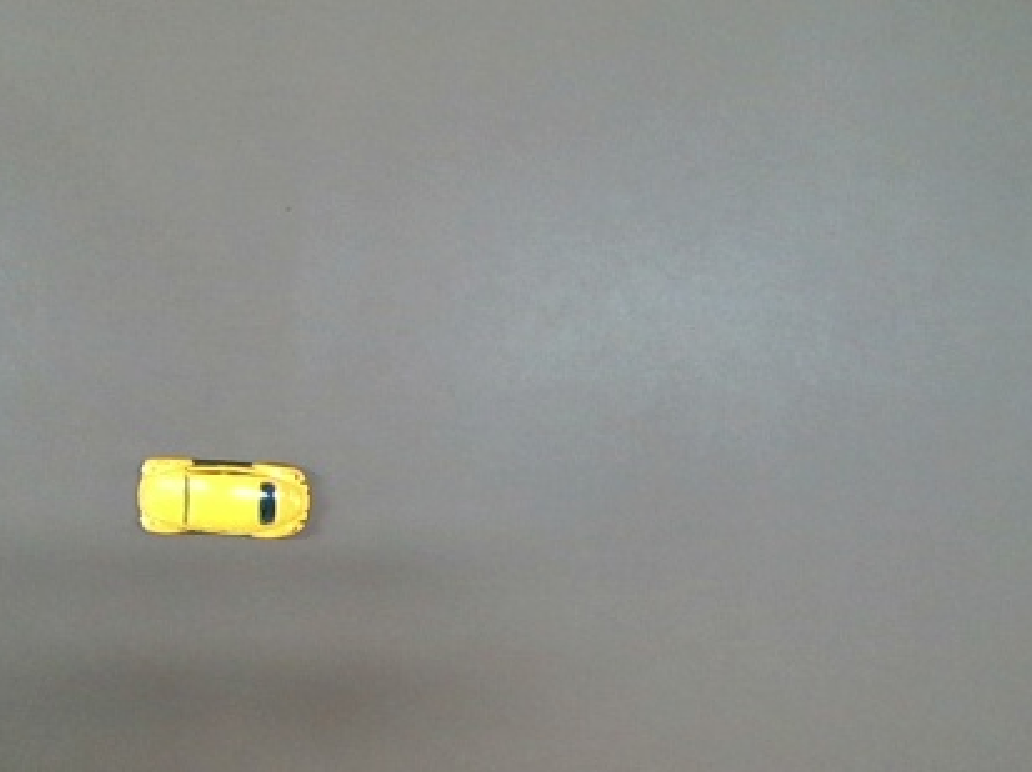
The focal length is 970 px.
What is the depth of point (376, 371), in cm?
60.8
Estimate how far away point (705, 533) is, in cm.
61.0
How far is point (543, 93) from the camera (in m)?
0.59
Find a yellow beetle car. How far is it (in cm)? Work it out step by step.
Pixel: (186, 493)
Edge pixels: (138, 494), (308, 502)
Apparent size = √((308 − 138)² + (502 − 494)²) = 170 px
Actual size ≈ 10.3 cm
Distance from the camera = focal length × actual size ÷ apparent size = 970 × 10.3 ÷ 170 = 58.8 cm
